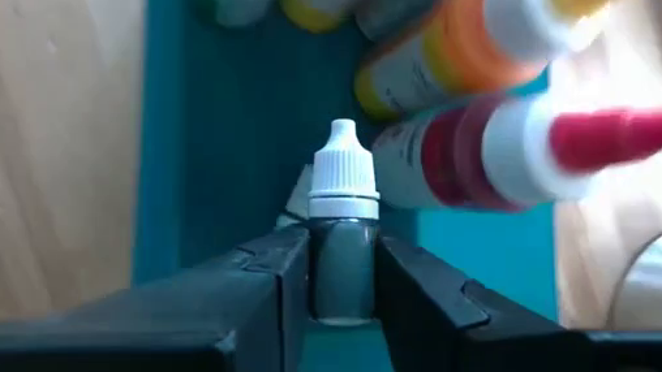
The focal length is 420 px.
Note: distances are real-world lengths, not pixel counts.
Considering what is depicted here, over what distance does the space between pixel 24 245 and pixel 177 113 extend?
0.07m

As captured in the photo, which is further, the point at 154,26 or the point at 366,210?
the point at 154,26

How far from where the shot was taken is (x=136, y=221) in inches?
6.33

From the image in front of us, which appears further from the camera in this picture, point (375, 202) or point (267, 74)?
point (267, 74)

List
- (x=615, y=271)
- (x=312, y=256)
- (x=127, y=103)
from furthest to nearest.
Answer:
(x=615, y=271) → (x=127, y=103) → (x=312, y=256)

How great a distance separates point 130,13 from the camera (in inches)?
6.37

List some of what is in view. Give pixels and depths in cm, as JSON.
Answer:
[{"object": "white-capped bottle", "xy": [343, 228], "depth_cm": 9.5}, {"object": "teal bin", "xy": [226, 130], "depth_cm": 17.2}]

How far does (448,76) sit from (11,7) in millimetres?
160

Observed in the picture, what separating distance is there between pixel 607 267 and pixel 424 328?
8.79 inches

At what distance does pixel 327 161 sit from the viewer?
0.10m

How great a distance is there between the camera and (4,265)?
14.5 centimetres

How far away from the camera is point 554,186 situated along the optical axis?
0.345 feet

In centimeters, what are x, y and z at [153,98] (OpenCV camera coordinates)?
(-7.1, -3.5, 16.3)

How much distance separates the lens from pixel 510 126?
0.357 ft

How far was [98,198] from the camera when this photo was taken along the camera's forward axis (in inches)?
6.16

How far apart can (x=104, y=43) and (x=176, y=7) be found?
3.2 centimetres

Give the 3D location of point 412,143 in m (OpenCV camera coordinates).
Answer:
(0.027, -0.014, 0.145)

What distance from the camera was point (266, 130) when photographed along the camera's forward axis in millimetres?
178
